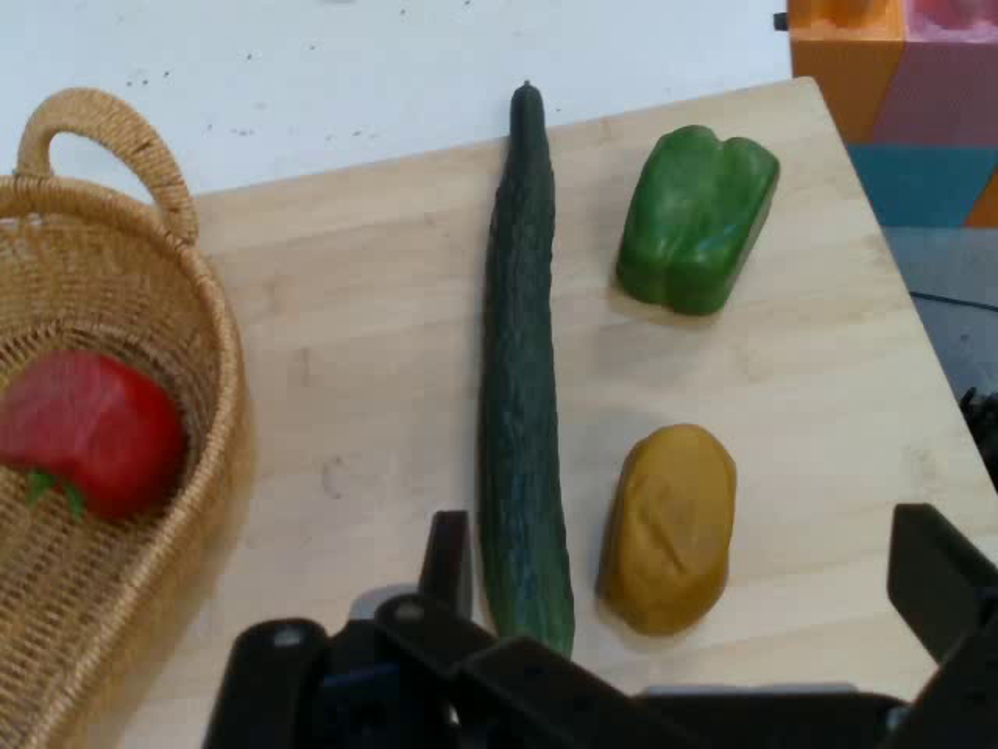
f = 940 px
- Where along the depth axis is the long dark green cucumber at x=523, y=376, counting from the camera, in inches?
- 17.7 in
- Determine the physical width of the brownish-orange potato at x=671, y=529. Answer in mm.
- 52 mm
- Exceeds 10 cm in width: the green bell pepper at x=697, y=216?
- no
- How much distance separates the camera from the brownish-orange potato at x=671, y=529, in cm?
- 39.2 cm
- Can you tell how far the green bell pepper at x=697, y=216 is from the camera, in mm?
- 453 mm
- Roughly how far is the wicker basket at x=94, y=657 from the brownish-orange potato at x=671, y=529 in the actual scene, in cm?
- 23.4 cm
